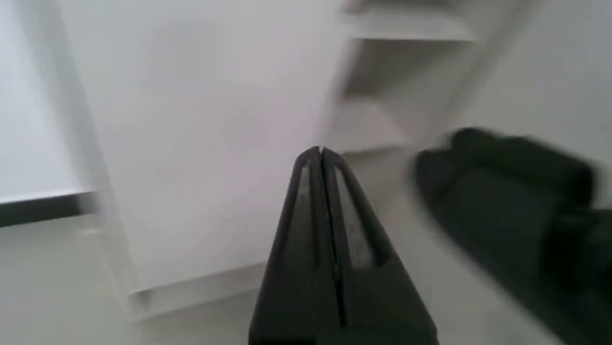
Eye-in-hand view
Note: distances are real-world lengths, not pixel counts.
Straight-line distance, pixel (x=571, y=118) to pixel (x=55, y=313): 45.6 cm.
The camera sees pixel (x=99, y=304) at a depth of 28.4 cm.
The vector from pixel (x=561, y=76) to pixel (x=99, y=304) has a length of 43.1 cm.
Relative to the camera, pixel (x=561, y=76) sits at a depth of 29.8 cm.
